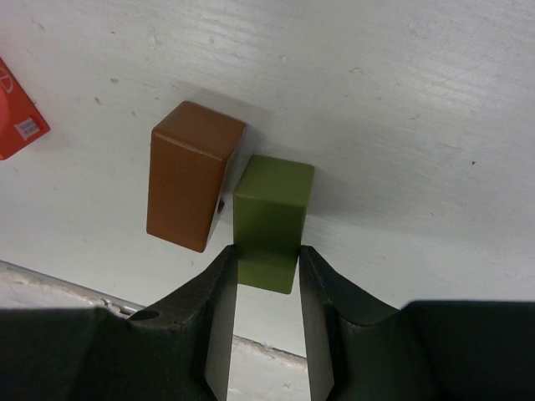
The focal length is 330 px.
Input: Once the picture is given a quarter turn to the left, is the olive block at (272, 210) positioned higher or lower than the brown block at (191, 175)? Return JSON.
Output: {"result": "higher"}
Input: In 'from the camera, the brown block at (191, 175) is on the ___ of the olive block at (272, 210)', which option is correct, right or left? Return JSON.
Output: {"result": "left"}
